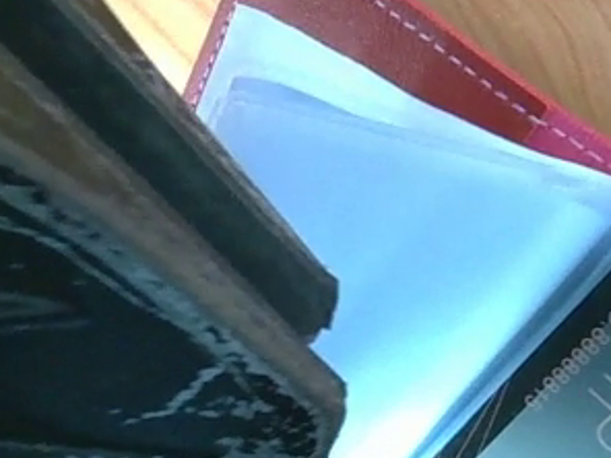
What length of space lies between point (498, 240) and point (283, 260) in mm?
47

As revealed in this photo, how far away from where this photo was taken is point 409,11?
141 mm

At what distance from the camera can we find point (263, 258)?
0.102m

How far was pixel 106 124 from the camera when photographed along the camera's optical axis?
0.087 metres

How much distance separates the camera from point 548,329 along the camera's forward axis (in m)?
0.137

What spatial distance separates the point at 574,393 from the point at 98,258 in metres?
0.088

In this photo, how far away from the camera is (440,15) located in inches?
5.78

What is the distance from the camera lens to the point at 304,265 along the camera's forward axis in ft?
0.344

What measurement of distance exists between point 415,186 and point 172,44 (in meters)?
0.073

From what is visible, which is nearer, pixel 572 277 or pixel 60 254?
pixel 60 254

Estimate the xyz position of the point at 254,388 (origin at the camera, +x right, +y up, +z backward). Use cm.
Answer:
(-0.5, -1.6, -8.7)

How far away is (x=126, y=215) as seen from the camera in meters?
0.072

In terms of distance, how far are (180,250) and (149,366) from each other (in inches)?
0.52

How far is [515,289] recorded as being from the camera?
141 millimetres

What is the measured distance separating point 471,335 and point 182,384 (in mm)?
71

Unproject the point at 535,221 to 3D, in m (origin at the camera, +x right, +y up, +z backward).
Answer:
(0.033, 0.001, -0.136)

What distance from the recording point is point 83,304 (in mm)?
77

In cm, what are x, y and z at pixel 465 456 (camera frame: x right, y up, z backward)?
(2.6, -3.8, -15.0)
